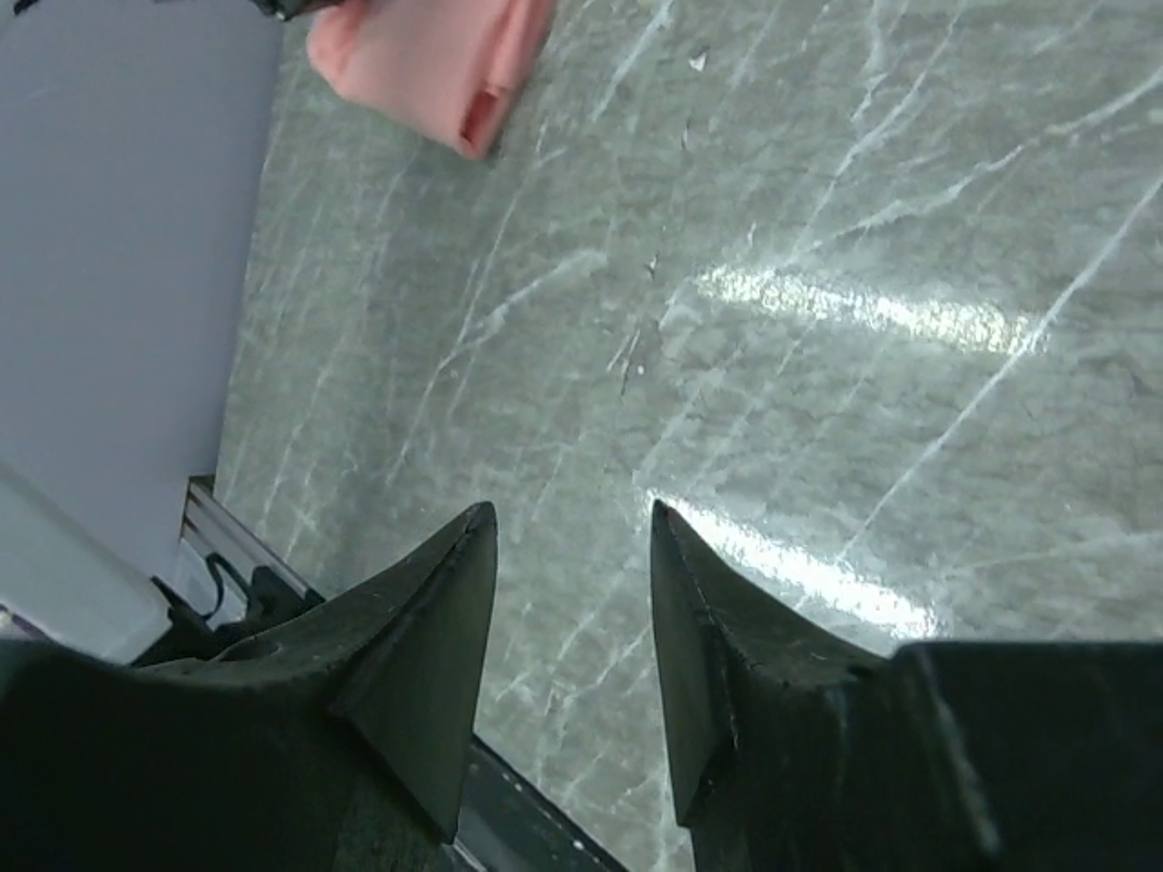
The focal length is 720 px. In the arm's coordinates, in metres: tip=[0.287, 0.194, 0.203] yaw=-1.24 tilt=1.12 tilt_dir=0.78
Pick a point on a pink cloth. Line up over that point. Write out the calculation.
Pink cloth: at (442, 64)
Where the gripper would land: (899, 505)
Error right in the image ~ -0.270 m
Error up in the image ~ 0.282 m
Image right, in the arm's axes = (cos(yaw), sin(yaw)) = (cos(-1.24), sin(-1.24)) = (0.325, -0.946)
Image up, in the arm's axes = (-sin(yaw), cos(yaw)) = (0.946, 0.325)
Move = error right * image right + error up * image up = -0.270 * (0.325, -0.946) + 0.282 * (0.946, 0.325) = (0.179, 0.347) m
Goal = tip + move = (0.287, 0.194) + (0.179, 0.347) = (0.466, 0.541) m
Length of the move = sqrt(0.179**2 + 0.347**2) = 0.390 m
Already lined up (within 0.02 m)? 0.390 >= 0.02, so no
